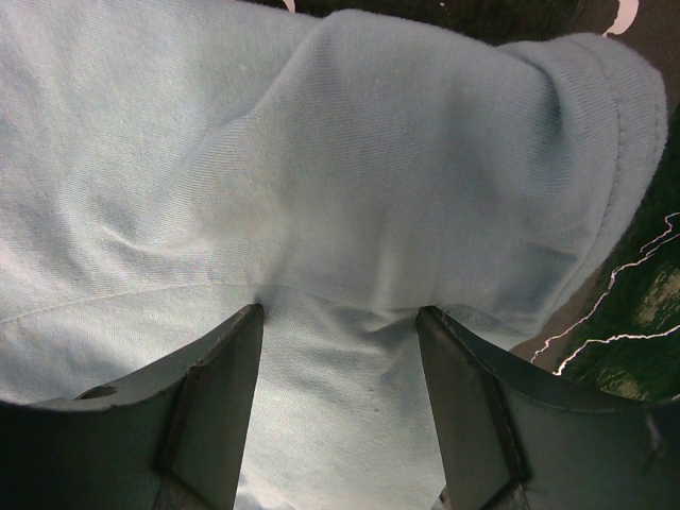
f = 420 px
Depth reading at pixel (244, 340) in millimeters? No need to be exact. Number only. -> 124
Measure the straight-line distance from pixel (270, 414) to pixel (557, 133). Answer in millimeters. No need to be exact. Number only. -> 149
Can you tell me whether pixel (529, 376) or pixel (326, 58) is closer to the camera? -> pixel (529, 376)
